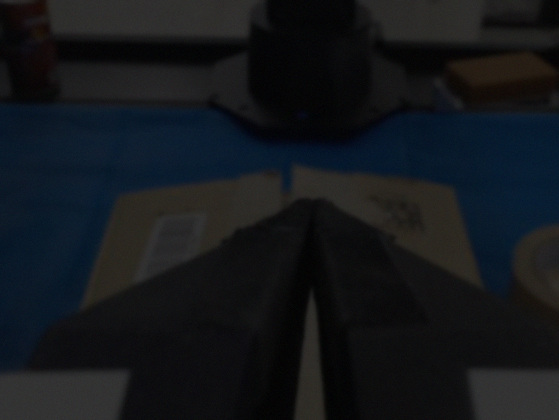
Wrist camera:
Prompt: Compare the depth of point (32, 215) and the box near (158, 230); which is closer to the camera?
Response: Measured from the camera, the closer of point (32, 215) and the box near (158, 230) is the box near (158, 230).

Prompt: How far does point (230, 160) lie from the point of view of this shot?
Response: From the lens, point (230, 160) is about 711 mm away.

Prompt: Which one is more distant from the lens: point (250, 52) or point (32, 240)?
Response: Between point (250, 52) and point (32, 240), the greater distance from the camera belongs to point (250, 52).

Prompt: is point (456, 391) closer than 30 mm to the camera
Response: no

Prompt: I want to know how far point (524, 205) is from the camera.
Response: Relative to the camera, point (524, 205) sits at a depth of 643 mm.

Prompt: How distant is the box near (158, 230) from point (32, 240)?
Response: Point (32, 240) and the box near (158, 230) are 214 mm apart.

